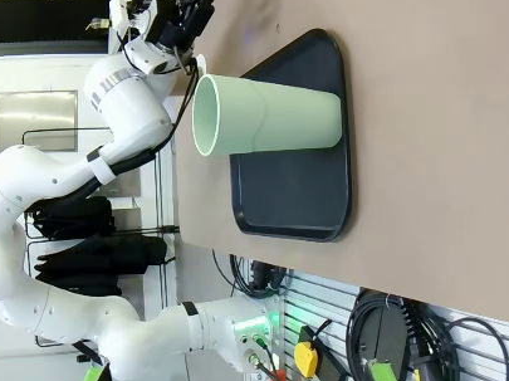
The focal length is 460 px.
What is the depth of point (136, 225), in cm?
430.4
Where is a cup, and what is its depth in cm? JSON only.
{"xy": [240, 115], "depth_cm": 43.9}
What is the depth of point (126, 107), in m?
0.699
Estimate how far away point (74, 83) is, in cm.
387.1
